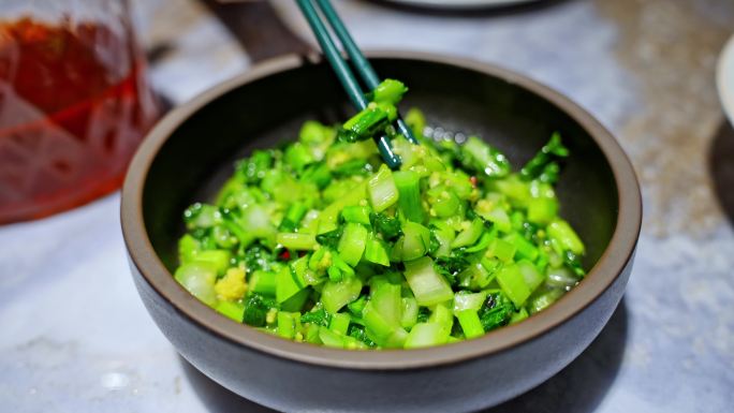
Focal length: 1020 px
<question>Estimate the distance from the camera to the stir-fried greens. I need it in cm.</question>
<answer>32.1 cm.</answer>
<question>Estimate the distance from the camera to the bowl rim. I need it in cm.</question>
<answer>28.1 cm.</answer>
<question>Estimate the distance from the camera to pixel (265,320). I need it in cm.</question>
<answer>33.2 cm.</answer>
<question>Estimate the distance from the camera to pixel (700,225). I need it in cm.</question>
<answer>42.0 cm.</answer>
<question>Estimate the distance from the camera to pixel (730,256). I need it in cm.</question>
<answer>40.5 cm.</answer>
<question>Estimate the distance from the camera to pixel (230,269). I need it in cm.</question>
<answer>35.4 cm.</answer>
